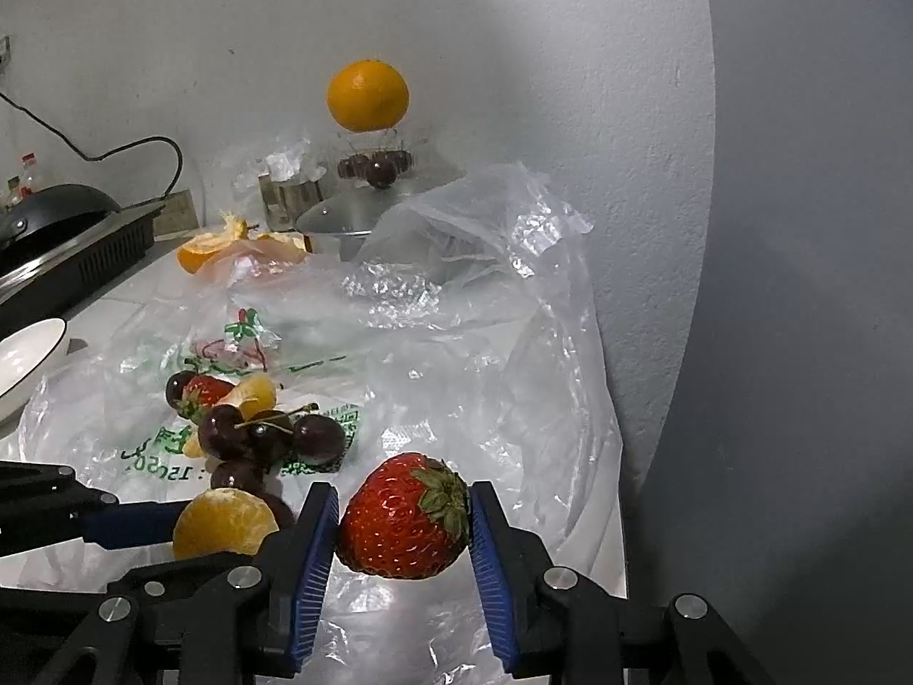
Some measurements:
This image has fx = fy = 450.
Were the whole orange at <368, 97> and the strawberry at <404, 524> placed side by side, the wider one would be the whole orange.
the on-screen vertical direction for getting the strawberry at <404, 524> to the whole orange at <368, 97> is up
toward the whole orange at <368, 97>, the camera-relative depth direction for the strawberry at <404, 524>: farther
